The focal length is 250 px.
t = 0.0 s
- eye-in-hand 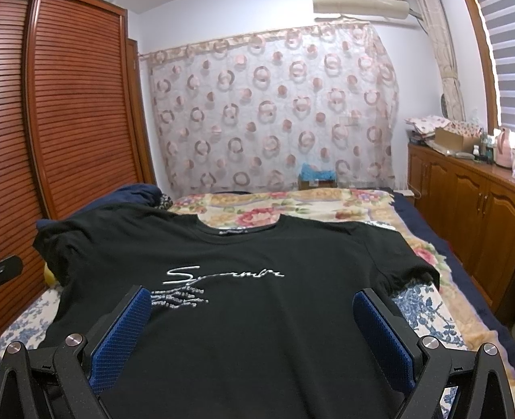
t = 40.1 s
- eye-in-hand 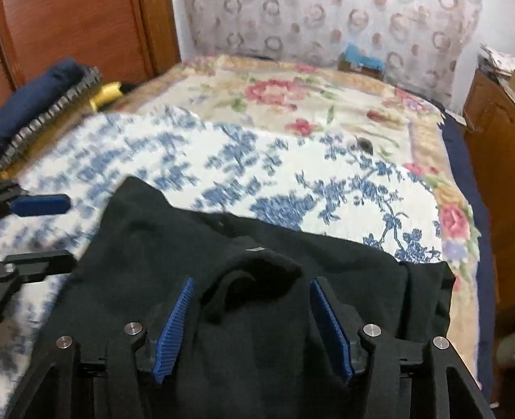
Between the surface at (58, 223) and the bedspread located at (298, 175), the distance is 251 millimetres.
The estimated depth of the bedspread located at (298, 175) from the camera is 224 millimetres.
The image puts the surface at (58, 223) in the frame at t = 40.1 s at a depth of 200 millimetres.
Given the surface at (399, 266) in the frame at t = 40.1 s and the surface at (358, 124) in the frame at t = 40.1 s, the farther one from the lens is the surface at (358, 124) in the frame at t = 40.1 s.
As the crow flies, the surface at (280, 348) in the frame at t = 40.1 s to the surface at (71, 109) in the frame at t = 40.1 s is 447 millimetres.
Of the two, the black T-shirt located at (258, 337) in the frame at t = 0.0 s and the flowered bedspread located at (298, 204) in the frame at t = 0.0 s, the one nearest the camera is the black T-shirt.
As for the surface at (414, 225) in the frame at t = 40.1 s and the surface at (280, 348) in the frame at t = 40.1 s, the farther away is the surface at (414, 225) in the frame at t = 40.1 s.
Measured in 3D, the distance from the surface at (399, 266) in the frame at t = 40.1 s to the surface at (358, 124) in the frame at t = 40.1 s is 748 millimetres.
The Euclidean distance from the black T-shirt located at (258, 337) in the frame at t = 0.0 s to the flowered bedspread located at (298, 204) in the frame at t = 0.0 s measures 1196 millimetres.
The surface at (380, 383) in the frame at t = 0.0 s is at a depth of 166 millimetres.
